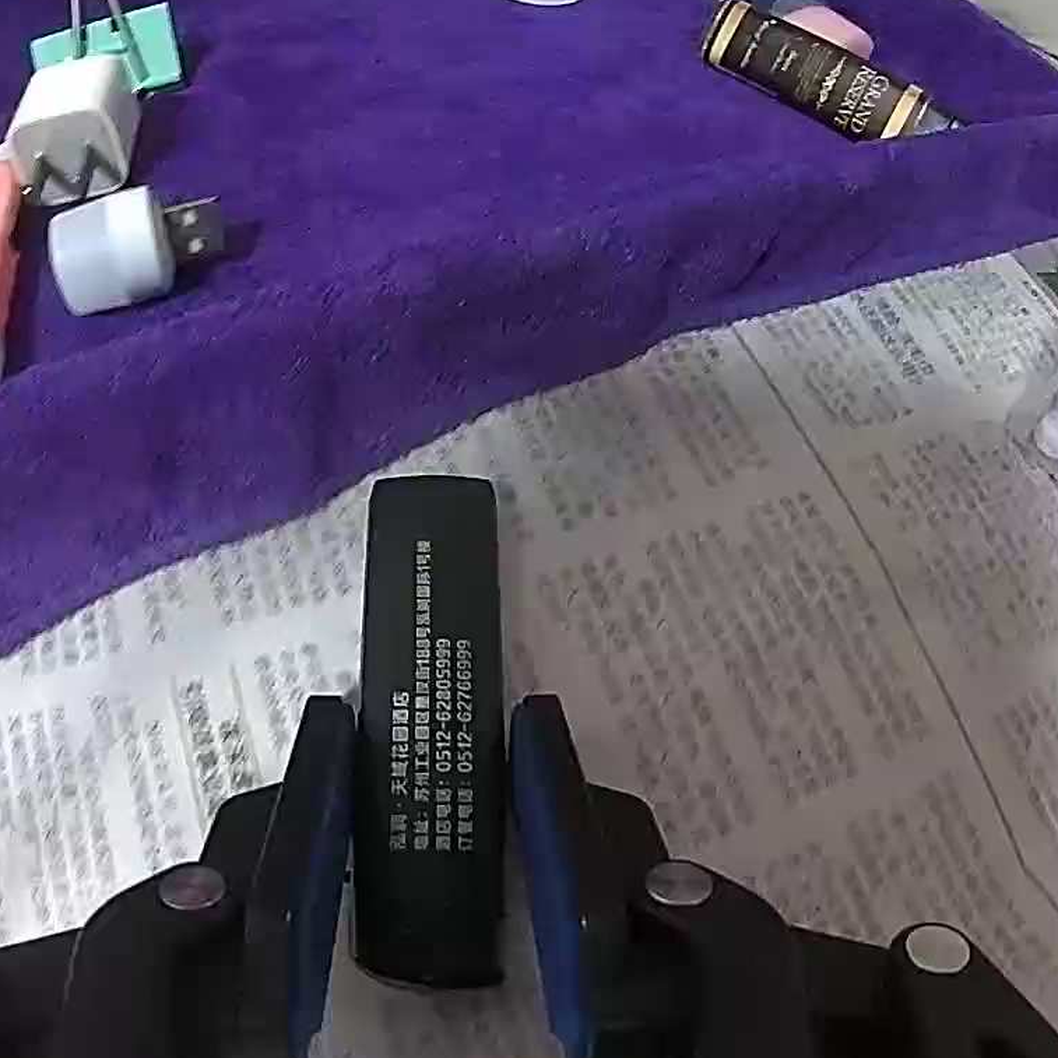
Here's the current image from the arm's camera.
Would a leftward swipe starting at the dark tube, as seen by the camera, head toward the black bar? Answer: yes
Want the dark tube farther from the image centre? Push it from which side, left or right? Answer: left
